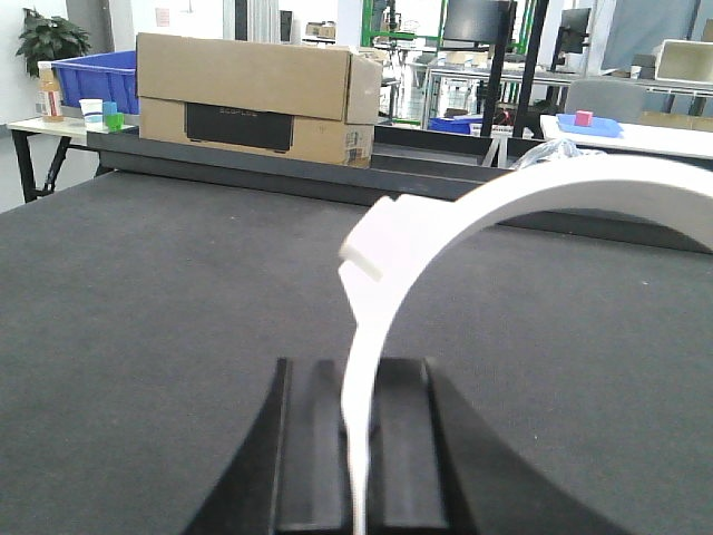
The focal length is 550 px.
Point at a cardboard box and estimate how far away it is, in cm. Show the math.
Location: (301, 103)
Opposite edges: (138, 87), (377, 111)
Size in the image = √((377 − 138)² + (111 − 87)²) = 240 px
Actual size ≈ 50.7 cm
Distance from the camera = focal length × actual size / size in the image = 550 × 50.7 / 240 = 116.2 cm
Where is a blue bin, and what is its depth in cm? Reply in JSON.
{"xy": [105, 77], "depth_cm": 179.3}
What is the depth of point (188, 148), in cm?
115.2
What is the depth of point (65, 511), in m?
0.425
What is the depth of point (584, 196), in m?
0.137
